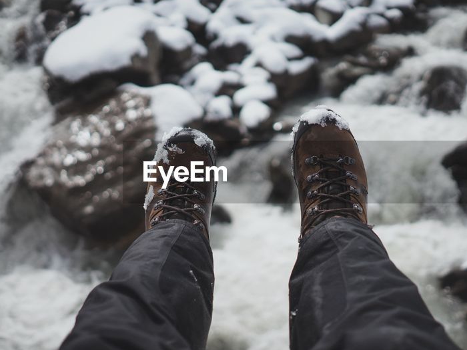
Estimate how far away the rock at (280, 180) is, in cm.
250.0
